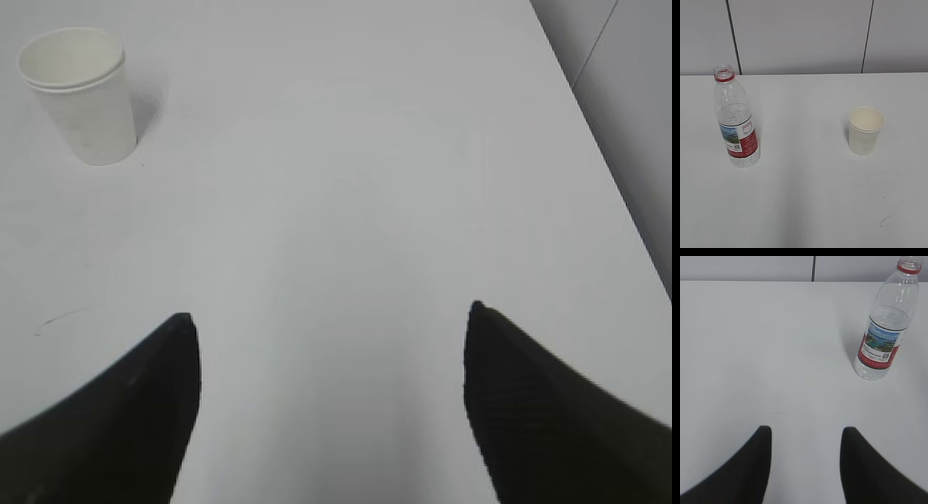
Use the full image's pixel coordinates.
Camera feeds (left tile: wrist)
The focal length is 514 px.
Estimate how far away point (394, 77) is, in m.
0.539
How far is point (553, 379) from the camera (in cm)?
8.4
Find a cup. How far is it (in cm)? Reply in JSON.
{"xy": [83, 94], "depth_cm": 36.9}
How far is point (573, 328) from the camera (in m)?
0.370
